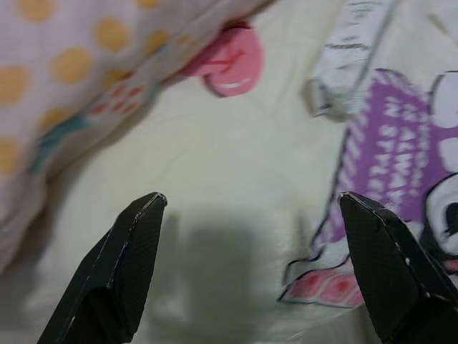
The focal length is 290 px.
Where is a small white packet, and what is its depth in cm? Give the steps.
Position in the image: (347, 53)
Endpoints: (325, 45), (368, 63)
Size in the image = √((368 - 325)² + (63 - 45)²) = 47 px
Actual size ≈ 3.0 cm
Depth = focal length × actual size / size in the image = 290 × 3.0 / 47 = 18.5 cm
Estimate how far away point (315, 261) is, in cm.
18.8
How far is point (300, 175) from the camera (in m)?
0.183
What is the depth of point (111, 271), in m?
0.069
